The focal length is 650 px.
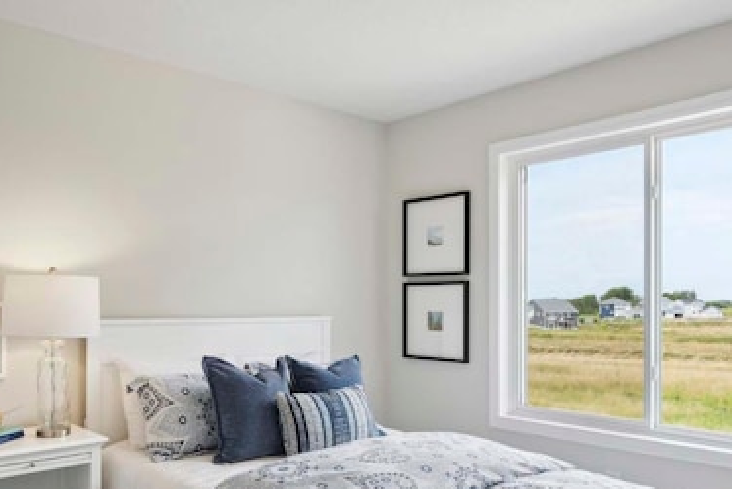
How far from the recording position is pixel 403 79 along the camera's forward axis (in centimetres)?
379

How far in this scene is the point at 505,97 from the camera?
398 cm

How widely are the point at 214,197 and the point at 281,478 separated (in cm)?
192

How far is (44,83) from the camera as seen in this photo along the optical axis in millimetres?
2970

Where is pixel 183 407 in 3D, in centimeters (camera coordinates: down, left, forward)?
(73, 82, 279)

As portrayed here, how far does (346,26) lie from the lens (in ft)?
10.1

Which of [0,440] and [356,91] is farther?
[356,91]

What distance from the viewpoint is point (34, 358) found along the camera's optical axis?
282cm

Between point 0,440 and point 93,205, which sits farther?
point 93,205

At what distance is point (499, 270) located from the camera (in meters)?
3.94

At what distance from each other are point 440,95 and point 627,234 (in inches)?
52.8

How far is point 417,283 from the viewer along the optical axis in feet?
14.2

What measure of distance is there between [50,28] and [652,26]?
108 inches

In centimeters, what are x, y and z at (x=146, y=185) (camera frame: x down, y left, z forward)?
(-30, 114, 331)

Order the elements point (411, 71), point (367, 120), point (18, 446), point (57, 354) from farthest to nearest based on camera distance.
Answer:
point (367, 120), point (411, 71), point (57, 354), point (18, 446)

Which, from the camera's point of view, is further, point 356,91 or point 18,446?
point 356,91

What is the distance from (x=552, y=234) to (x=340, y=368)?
1.51 meters

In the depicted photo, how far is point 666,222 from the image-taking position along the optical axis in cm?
344

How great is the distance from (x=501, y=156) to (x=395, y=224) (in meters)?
0.89

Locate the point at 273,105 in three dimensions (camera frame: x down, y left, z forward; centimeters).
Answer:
(-83, 56, 396)

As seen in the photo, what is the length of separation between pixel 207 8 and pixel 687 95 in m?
2.23

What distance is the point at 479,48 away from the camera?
338cm

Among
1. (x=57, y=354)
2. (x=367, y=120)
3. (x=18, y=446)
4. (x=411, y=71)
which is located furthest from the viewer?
(x=367, y=120)
